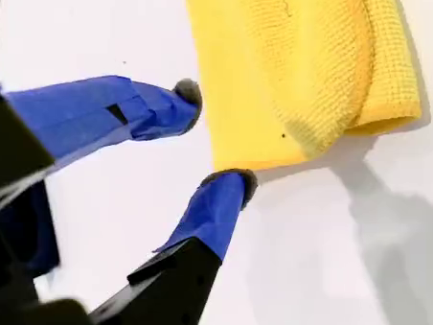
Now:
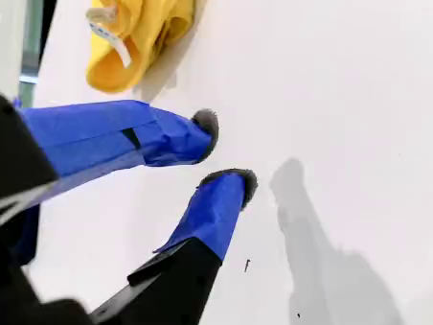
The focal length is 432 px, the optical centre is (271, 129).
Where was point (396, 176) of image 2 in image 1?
out of view
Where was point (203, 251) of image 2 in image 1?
on the gripper
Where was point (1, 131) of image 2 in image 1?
on the gripper
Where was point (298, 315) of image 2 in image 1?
out of view
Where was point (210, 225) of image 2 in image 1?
on the gripper
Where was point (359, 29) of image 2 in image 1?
out of view
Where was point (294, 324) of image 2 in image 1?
out of view
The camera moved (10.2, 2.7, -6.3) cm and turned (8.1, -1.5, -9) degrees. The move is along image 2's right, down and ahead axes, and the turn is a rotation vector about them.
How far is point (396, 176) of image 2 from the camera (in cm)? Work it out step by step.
In image 1: out of view, so can't triangulate
Depth ≈ 12.4 cm
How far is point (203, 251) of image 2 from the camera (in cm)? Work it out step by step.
In image 1: it moves with the camera, so can't triangulate
Depth ≈ 10.1 cm
